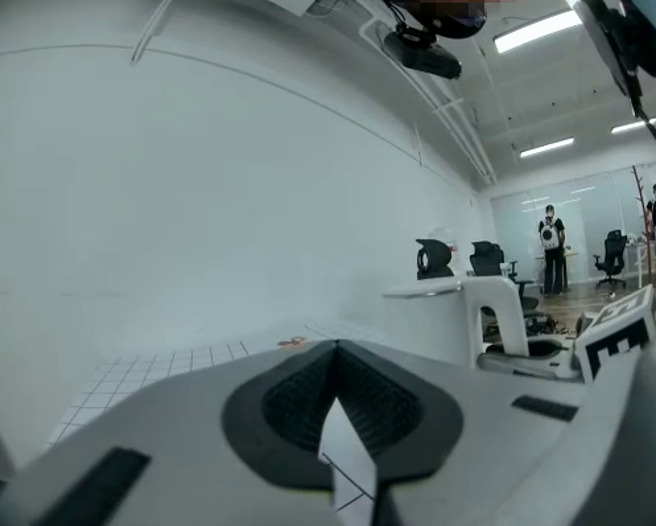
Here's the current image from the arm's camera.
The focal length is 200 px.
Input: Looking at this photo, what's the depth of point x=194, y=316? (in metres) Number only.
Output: 0.67
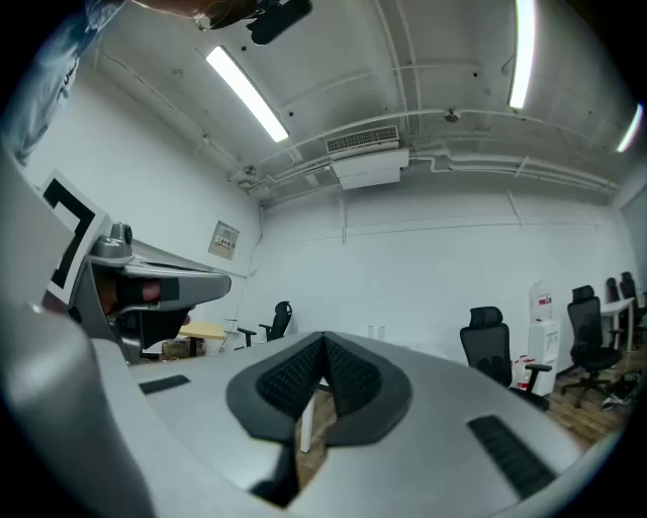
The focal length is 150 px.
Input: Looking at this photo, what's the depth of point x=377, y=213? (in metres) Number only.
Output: 2.03
